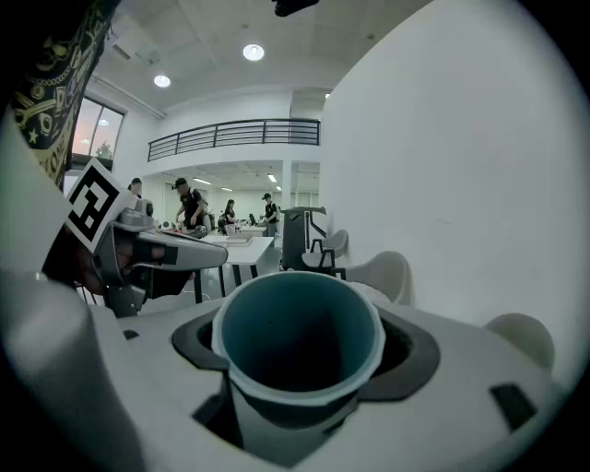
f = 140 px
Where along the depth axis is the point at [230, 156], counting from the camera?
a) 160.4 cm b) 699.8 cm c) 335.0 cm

c) 335.0 cm

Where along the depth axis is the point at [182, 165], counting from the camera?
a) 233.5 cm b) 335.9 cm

b) 335.9 cm

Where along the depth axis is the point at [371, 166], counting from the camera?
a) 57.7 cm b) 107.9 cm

b) 107.9 cm

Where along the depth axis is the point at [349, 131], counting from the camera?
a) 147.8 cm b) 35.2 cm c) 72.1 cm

a) 147.8 cm

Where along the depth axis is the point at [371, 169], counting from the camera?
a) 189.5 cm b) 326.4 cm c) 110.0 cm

c) 110.0 cm

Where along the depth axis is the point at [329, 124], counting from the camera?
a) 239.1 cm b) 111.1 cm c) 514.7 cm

a) 239.1 cm

